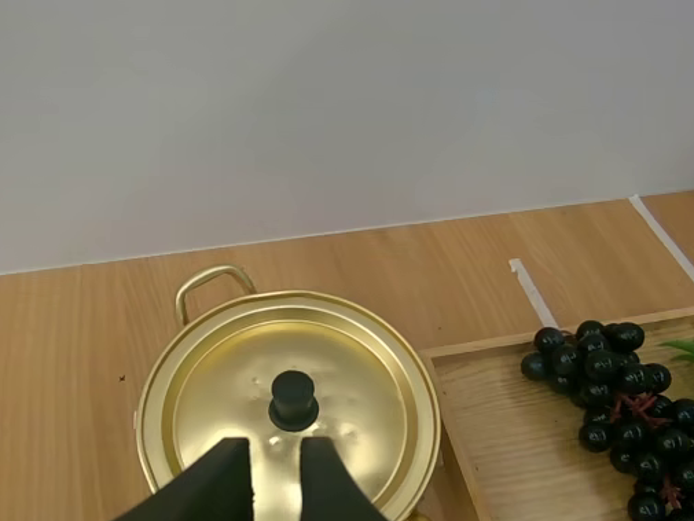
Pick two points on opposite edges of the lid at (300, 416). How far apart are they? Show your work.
Real span ≈ 16.8 cm
Edge pixels: (147, 478), (423, 368)
Span in pixels = sqrt((423 - 147)^2 + (478 - 368)^2) = 297 px
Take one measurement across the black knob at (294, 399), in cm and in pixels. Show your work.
Real span ≈ 3.3 cm
Edge pixels: (294, 371), (294, 430)
Span in pixels = 430 - 371 = 59 px
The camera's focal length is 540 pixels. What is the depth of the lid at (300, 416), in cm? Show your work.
Distance from the camera = focal length * real span / span in pixels = 540 * 16.8 / 297 = 30.5 cm
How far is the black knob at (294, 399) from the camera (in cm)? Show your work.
Distance from the camera = focal length * real span / span in pixels = 540 * 3.3 / 59 = 30.2 cm
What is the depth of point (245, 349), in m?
0.328
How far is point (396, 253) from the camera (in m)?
0.480
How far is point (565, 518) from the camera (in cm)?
34.5
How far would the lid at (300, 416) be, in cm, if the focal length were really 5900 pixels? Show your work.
Distance from the camera = focal length * real span / span in pixels = 5900 * 16.8 / 297 = 333.7 cm
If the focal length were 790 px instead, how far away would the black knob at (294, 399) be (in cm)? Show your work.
Distance from the camera = focal length * real span / span in pixels = 790 * 3.3 / 59 = 44.2 cm
